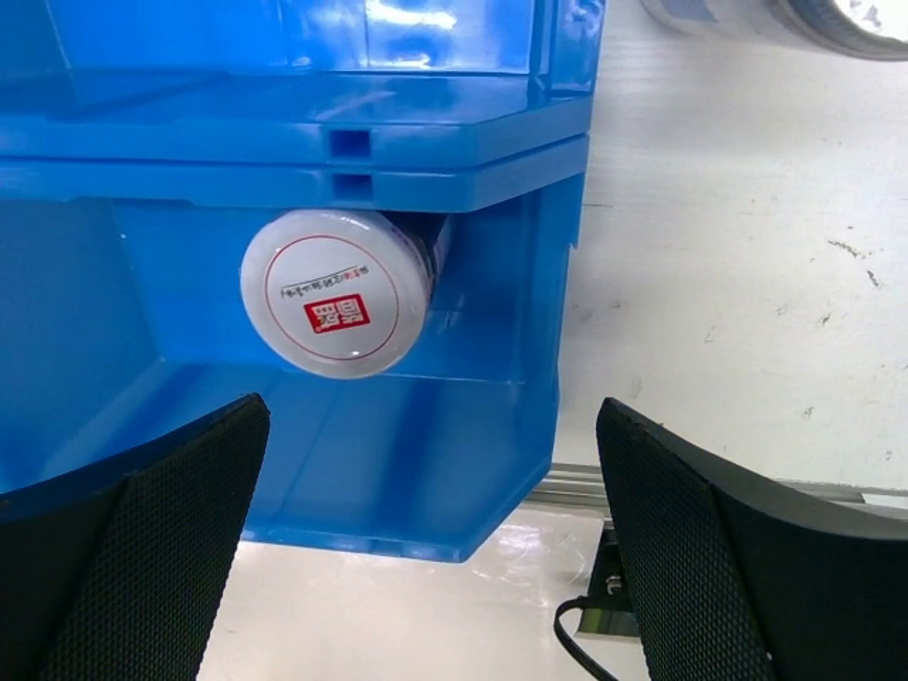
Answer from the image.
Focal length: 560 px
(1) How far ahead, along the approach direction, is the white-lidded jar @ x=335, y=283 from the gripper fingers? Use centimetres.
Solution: about 4.6 centimetres
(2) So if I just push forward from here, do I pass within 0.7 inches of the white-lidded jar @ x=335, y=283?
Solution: no
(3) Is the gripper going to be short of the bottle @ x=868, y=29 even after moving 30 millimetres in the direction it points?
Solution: no
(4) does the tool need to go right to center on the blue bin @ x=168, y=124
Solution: no
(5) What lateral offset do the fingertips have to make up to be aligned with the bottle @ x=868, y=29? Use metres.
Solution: 0.072 metres to the right
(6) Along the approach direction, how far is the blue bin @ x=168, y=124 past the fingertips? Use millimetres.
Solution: about 56 millimetres
